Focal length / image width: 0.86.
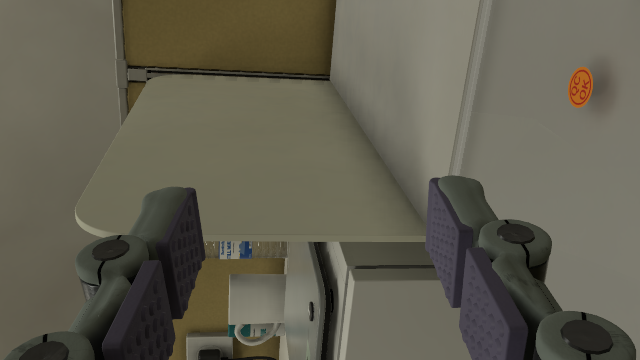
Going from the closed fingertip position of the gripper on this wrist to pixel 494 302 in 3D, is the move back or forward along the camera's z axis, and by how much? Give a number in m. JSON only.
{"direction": "back", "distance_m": 0.038}

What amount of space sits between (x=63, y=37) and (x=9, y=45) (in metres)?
0.140

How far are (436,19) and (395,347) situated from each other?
26.7cm

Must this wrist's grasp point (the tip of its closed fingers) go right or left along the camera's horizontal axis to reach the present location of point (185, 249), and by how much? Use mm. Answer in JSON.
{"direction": "left", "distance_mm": 32}

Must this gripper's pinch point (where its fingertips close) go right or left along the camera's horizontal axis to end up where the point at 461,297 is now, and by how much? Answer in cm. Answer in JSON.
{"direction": "right", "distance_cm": 3.5}

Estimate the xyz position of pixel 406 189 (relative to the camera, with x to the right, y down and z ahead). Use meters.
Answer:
(0.072, 0.008, 0.462)

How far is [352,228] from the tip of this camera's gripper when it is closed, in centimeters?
26.6

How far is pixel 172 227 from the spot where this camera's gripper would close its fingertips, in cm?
3.5

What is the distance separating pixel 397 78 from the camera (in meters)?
0.493

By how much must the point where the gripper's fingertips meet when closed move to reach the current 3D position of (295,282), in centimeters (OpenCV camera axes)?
(-2.8, 10.4, 51.5)

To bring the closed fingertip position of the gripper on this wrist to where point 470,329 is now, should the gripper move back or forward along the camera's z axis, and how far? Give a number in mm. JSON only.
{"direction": "back", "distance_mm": 22}

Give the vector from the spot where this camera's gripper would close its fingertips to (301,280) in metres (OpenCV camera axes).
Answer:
(-0.019, 0.092, 0.460)

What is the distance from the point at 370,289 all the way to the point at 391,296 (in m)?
0.020

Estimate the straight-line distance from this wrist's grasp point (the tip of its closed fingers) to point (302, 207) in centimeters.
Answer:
29.0

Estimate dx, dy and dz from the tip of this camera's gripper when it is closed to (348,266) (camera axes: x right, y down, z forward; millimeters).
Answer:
(25, 54, 315)

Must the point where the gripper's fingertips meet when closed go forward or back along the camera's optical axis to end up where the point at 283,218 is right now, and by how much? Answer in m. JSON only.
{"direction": "forward", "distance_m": 0.270}

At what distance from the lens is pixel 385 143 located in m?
0.528

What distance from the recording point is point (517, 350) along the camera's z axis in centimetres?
9.7

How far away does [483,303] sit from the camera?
0.105 m

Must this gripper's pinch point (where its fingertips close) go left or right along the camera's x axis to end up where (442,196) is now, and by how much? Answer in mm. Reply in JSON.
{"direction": "right", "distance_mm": 32}
